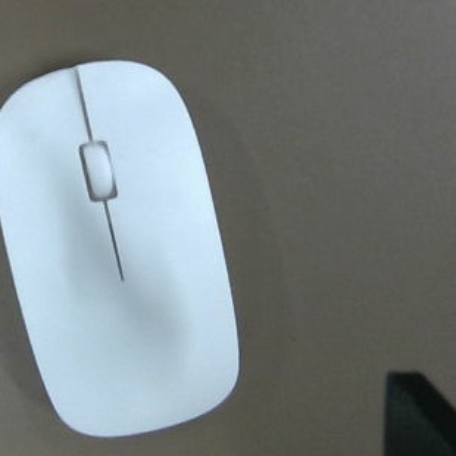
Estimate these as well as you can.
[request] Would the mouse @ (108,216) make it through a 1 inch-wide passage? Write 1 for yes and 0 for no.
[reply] 0
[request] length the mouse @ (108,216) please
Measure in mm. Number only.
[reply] 113
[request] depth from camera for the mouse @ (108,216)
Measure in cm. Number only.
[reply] 18.1
